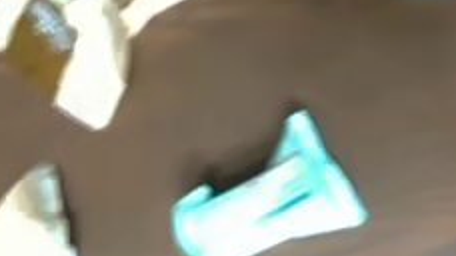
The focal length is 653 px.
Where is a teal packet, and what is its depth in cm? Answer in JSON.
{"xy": [267, 207], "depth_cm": 42.4}
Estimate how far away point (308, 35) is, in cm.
50.4
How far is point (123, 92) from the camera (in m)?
0.51
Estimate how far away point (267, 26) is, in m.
0.51
